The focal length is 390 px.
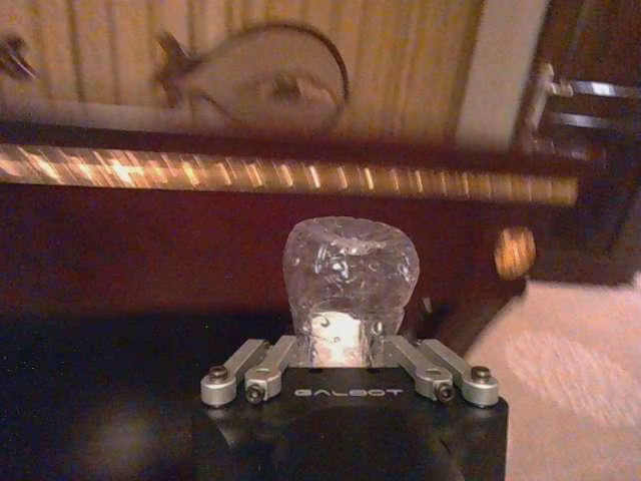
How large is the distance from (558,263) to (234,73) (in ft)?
5.580

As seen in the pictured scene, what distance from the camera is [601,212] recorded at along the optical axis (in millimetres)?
1797

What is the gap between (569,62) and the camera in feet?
4.978

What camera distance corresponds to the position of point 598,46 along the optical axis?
149.8 cm

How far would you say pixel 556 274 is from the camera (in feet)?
6.167

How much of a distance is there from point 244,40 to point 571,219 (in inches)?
65.48

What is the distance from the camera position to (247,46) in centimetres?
153.5

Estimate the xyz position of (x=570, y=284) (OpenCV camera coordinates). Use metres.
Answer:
(1.250, 0.203, 1.910)

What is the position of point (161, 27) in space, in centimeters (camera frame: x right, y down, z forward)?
(-69.0, -96.2, 173.6)

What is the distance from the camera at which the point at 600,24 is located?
1465mm

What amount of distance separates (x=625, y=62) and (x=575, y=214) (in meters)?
0.652

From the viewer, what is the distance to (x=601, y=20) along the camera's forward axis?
4.791ft

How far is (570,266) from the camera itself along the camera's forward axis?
1.871 m

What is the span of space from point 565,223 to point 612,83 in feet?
2.032
